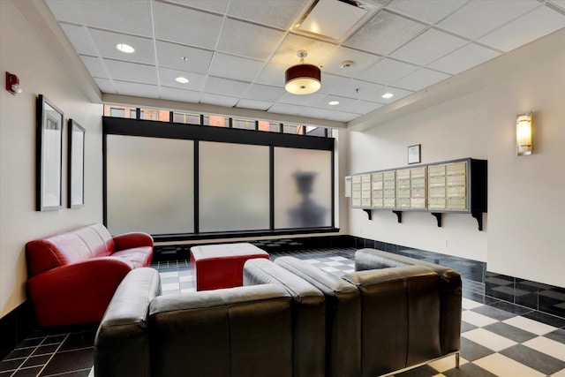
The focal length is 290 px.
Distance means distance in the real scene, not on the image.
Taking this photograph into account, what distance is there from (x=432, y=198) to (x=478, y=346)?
2654 millimetres

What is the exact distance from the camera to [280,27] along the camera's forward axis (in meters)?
3.14

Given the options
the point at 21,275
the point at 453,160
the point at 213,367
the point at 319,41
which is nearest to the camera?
the point at 213,367

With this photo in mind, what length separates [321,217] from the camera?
24.8 ft

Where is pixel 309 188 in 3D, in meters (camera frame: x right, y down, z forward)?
(0.69, 0.00, 7.44)

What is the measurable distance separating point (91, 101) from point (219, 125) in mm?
2431

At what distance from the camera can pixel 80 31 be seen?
3182mm

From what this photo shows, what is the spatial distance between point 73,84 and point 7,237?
8.38ft

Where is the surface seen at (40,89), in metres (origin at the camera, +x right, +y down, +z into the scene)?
(-2.59, -1.06, 3.11)

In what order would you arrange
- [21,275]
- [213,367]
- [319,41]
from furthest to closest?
1. [319,41]
2. [21,275]
3. [213,367]

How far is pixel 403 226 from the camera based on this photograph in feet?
19.0

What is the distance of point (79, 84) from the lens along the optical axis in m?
4.24

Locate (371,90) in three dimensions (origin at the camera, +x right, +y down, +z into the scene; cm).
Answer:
(149, -165, 491)

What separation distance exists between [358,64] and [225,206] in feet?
13.2

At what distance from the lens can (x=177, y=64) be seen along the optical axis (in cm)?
396

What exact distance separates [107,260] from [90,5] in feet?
8.05

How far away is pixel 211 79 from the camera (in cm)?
447

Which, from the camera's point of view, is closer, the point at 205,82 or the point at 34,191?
the point at 34,191

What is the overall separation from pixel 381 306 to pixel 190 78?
13.4 feet

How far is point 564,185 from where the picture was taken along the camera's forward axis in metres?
3.12

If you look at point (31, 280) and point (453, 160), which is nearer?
point (31, 280)

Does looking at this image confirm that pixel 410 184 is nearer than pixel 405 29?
No

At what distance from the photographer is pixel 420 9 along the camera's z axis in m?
2.82
